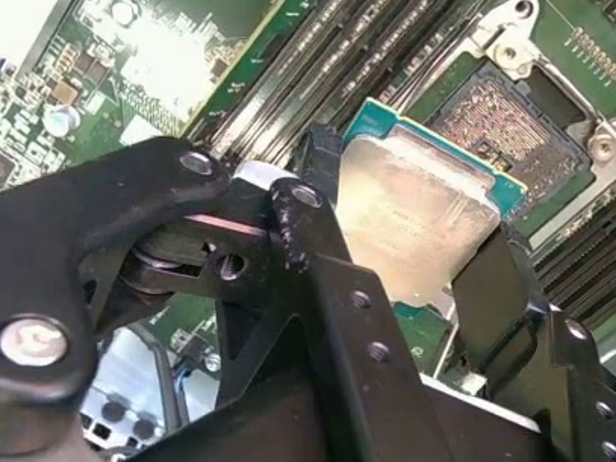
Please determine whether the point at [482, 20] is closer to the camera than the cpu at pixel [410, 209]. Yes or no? no
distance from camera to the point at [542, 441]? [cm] 8.5 centimeters
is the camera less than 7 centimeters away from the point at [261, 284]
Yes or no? no
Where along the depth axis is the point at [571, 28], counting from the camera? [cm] 18.0 centimeters
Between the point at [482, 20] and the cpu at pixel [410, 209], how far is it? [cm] 7.8 centimeters
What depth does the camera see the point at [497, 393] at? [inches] 4.5 inches
